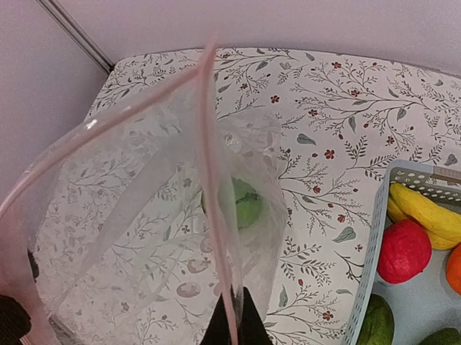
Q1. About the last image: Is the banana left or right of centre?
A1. right

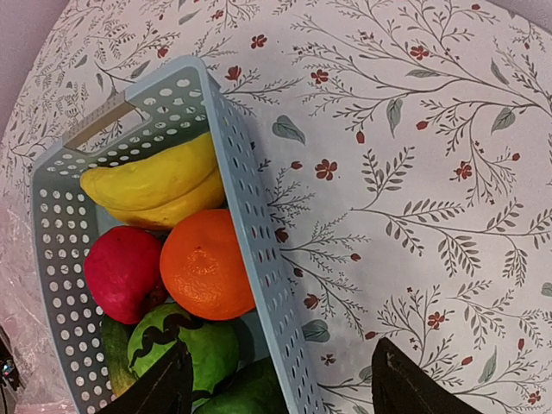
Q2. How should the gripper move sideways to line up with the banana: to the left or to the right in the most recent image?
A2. left

